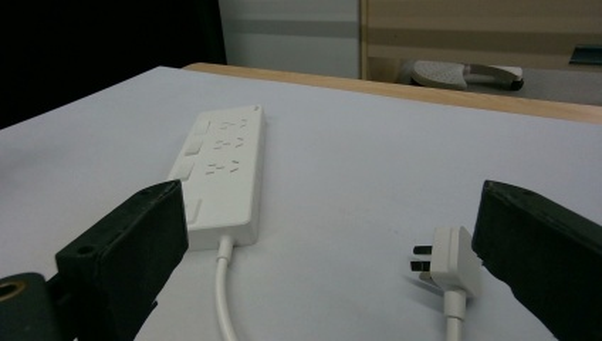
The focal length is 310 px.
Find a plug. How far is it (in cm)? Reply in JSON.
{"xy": [452, 269], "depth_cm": 17.3}
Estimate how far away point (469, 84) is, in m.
1.883
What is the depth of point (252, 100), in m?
0.481
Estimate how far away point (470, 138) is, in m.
0.333
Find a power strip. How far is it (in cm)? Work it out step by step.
Pixel: (217, 166)
Endpoints: (169, 177), (260, 177)
Span in the image = 260 - 169 = 91 px
Real span ~ 8.7 cm
Depth = focal length * real span / span in the image = 310 * 8.7 / 91 = 29.6 cm
